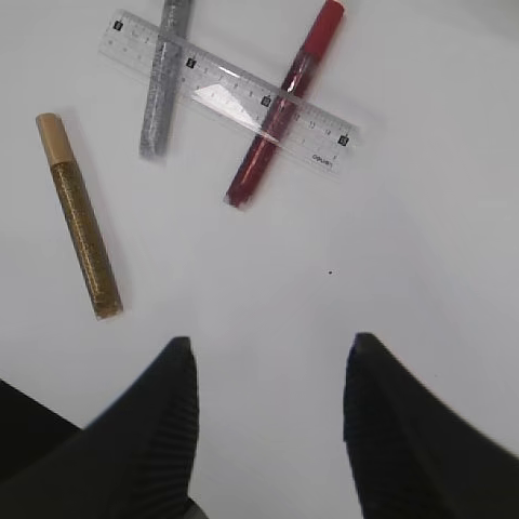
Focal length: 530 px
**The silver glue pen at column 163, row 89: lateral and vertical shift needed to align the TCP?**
Left: 2.2 inches, up: 1.0 inches.

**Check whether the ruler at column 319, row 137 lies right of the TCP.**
Yes.

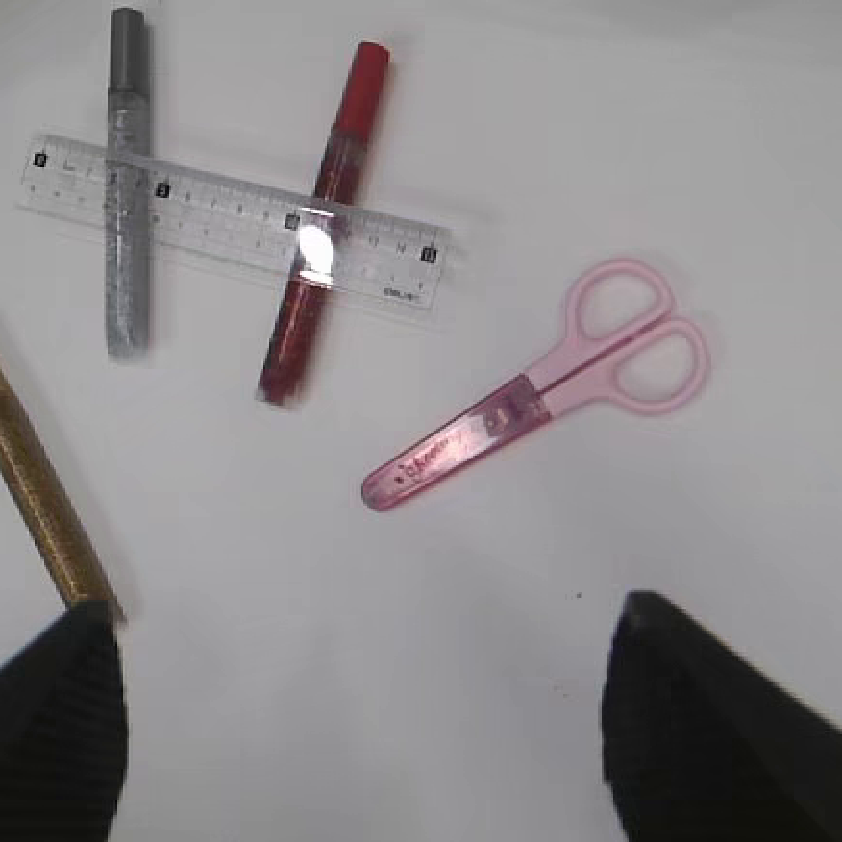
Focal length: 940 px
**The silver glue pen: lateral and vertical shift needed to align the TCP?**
Left: 3.1 inches, up: 0.2 inches.

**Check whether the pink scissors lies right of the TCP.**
Yes.

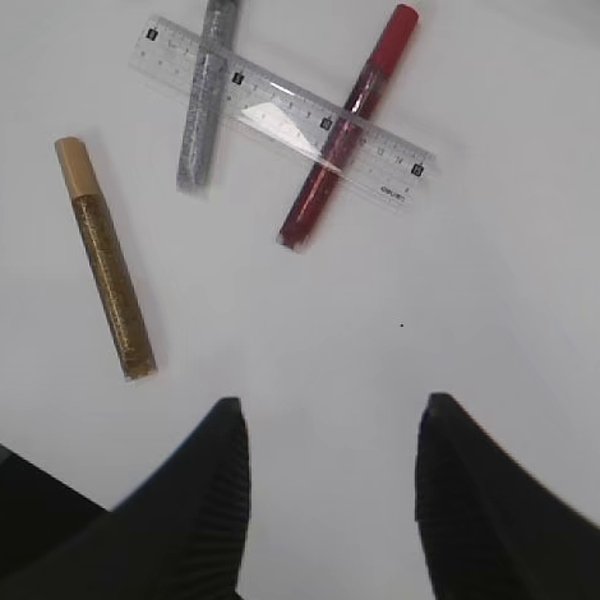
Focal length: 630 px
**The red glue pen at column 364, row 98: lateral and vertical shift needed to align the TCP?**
Right: 0.8 inches, up: 1.1 inches.

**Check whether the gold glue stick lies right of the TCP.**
No.

